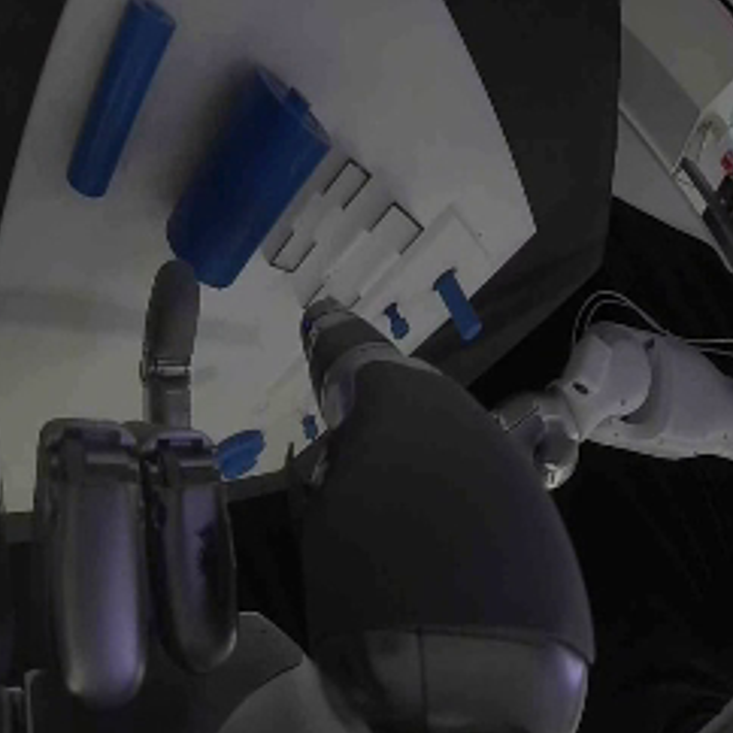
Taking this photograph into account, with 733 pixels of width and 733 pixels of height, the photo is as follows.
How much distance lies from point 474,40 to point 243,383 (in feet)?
0.697

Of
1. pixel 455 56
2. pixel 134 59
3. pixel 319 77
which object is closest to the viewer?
pixel 134 59

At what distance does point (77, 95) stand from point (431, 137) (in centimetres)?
16.0

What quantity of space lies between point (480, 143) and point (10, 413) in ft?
0.901

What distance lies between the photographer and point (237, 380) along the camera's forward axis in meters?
0.261

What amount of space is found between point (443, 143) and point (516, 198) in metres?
0.122

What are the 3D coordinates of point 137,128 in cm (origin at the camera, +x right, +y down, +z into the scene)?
(-6.8, -6.2, 10.6)

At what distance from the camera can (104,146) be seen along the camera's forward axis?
89 millimetres

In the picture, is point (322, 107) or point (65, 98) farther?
point (322, 107)

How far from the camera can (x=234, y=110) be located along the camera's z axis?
114 mm

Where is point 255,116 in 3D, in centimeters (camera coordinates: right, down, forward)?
(-2.9, -6.0, 10.9)

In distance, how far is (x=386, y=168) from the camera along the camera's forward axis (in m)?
0.193

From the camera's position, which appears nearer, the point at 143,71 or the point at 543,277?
the point at 143,71

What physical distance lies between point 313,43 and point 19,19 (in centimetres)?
9.2

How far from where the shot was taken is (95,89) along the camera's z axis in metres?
0.088

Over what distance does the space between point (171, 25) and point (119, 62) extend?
0.015 m

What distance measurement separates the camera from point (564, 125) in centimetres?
27.1

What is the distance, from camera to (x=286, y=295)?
22.7 cm

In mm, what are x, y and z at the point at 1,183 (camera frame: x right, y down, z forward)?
(-109, -49, 86)

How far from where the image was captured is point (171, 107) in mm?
108

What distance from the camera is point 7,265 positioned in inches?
4.01

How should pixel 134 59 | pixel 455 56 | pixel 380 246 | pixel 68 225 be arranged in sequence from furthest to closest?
1. pixel 380 246
2. pixel 455 56
3. pixel 68 225
4. pixel 134 59

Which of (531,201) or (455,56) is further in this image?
(531,201)
